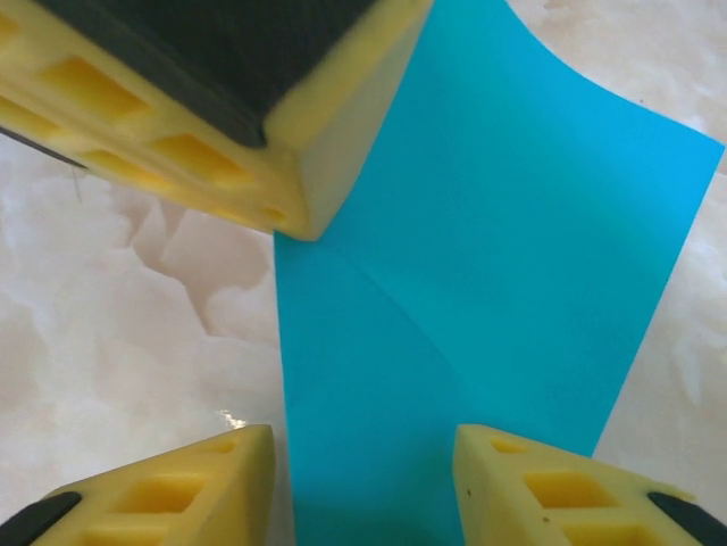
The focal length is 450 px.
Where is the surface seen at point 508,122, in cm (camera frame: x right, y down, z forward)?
(4.7, -5.0, 14.4)

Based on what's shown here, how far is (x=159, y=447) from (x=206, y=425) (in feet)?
0.036

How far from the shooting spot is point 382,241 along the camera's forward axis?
0.419ft

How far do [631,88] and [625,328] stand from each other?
0.106 meters

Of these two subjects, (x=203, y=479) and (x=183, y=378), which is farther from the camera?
(x=183, y=378)

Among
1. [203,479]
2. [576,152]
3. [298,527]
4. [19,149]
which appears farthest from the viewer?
[576,152]

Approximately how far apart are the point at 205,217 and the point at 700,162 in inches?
6.84

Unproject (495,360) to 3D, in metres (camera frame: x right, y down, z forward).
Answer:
(0.035, 0.022, 0.118)

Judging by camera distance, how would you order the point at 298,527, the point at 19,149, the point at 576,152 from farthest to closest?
the point at 576,152
the point at 19,149
the point at 298,527

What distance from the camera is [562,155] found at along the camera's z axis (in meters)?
0.146

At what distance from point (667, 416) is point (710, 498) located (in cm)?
2.2

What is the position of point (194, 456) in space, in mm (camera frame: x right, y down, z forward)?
(-29, 30, 75)

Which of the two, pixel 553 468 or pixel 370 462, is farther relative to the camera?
pixel 370 462

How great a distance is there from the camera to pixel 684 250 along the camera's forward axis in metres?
0.150

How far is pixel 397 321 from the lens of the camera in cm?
11.9

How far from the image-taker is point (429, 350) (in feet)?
0.382

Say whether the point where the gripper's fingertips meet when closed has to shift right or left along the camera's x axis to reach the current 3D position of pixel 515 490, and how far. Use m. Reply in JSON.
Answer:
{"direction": "right", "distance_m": 0.021}

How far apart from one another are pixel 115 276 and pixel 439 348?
0.087m

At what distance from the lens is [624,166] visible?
0.151 metres

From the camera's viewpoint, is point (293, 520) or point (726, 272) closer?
point (293, 520)

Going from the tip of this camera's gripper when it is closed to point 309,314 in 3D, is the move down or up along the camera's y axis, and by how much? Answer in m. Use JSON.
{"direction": "up", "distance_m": 0.026}

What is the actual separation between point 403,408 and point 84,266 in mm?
90

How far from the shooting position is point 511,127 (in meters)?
0.144

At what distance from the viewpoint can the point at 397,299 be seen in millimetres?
122

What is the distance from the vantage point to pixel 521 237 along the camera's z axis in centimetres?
13.4

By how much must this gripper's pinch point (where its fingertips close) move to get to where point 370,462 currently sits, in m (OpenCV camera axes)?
(0.001, 0.007, 0.009)

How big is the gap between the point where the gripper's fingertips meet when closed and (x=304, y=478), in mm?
18
